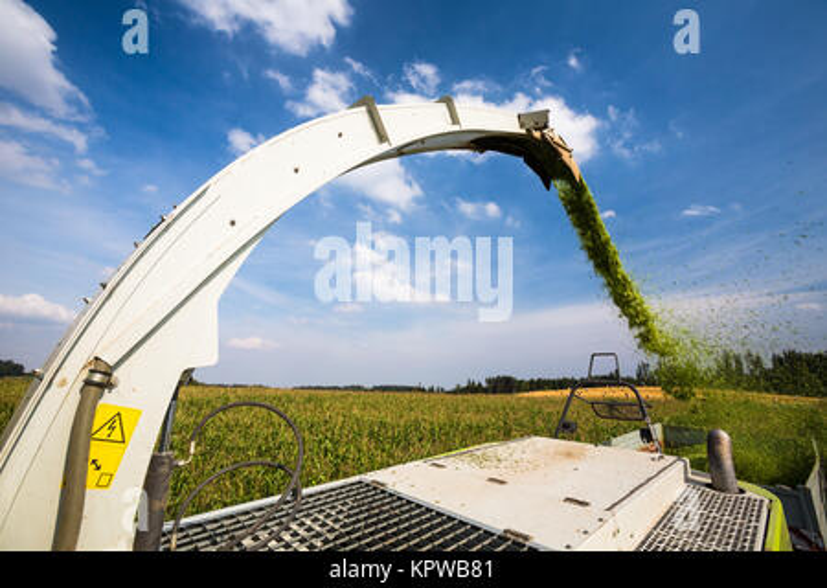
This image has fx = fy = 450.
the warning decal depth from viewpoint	92.6 cm
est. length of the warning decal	18.0 cm
